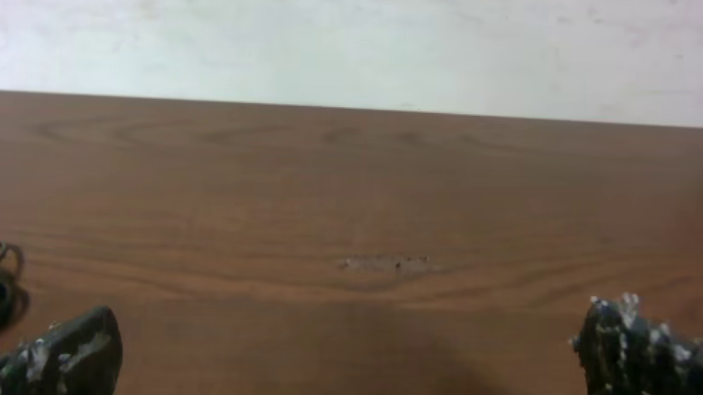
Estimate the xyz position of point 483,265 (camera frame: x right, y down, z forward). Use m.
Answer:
(0.104, 0.054, 0.364)

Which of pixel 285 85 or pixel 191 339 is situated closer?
pixel 191 339

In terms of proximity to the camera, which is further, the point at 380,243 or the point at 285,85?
the point at 285,85

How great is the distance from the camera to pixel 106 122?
524mm

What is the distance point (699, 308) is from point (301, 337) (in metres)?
0.293

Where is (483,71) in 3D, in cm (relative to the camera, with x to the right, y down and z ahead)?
(16.6, -15.9, 57.5)

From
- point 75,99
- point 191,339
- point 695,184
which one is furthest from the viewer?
point 75,99

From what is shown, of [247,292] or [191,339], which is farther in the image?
[247,292]

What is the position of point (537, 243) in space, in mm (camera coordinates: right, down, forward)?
(158, 39, 393)

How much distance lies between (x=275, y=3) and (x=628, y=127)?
19.03 inches

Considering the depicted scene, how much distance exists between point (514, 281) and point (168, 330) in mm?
250

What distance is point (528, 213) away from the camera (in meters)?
0.429

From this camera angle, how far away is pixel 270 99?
589mm

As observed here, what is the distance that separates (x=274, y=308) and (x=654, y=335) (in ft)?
0.869

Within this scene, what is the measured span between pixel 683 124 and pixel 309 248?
1.854 feet

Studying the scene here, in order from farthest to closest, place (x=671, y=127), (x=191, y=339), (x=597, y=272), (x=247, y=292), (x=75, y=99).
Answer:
(x=671, y=127) > (x=75, y=99) > (x=597, y=272) > (x=247, y=292) > (x=191, y=339)

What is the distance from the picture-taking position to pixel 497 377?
28.2 cm

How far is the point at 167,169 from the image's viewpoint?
0.450 m

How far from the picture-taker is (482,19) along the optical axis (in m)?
0.539

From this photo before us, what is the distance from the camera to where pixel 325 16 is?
0.533m

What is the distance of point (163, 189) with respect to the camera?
42.2cm

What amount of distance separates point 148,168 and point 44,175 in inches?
3.75

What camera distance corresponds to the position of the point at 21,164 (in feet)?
1.449
